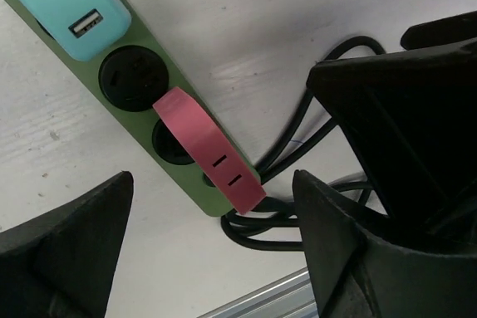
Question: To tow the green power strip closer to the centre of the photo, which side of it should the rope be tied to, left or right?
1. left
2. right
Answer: 2. right

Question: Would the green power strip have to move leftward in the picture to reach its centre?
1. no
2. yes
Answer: 1. no

